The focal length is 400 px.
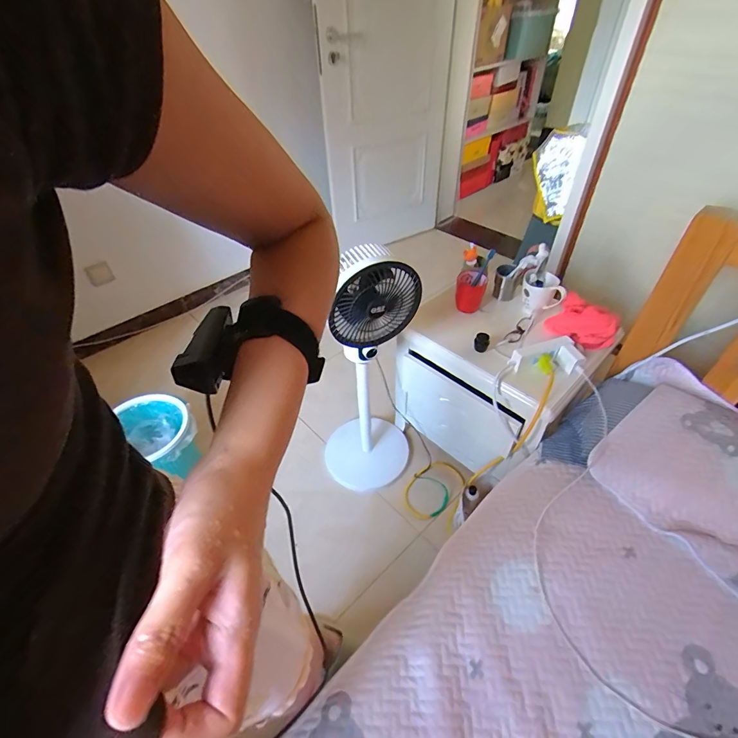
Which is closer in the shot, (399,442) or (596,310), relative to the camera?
(596,310)

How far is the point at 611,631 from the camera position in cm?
67.4

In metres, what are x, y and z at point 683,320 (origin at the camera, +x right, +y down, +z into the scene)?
(0.801, -0.124, 1.019)

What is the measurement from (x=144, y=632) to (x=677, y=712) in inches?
32.04

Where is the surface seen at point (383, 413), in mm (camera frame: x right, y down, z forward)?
(51, 158, 1416)

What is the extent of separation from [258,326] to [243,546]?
0.146 m

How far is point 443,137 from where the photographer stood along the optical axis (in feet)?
7.229

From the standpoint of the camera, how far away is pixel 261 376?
26.0cm

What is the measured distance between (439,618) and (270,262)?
67.4cm

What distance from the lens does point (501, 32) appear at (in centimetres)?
210.2

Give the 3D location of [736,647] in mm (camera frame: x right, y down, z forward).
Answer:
(602, 455, 656)

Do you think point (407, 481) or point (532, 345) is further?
point (407, 481)

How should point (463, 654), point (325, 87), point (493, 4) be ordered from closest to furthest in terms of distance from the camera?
1. point (463, 654)
2. point (325, 87)
3. point (493, 4)

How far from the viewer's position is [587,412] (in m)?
0.951

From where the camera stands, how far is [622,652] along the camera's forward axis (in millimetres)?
653

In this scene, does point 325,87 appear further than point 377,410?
Yes

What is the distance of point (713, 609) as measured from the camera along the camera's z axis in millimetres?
694

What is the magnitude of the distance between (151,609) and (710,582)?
937 millimetres

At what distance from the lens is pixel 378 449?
135.0cm

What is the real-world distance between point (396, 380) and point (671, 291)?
2.427ft

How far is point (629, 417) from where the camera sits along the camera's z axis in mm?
872

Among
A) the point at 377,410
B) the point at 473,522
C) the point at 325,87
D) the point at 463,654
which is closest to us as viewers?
the point at 463,654

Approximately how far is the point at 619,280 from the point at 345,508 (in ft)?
4.139
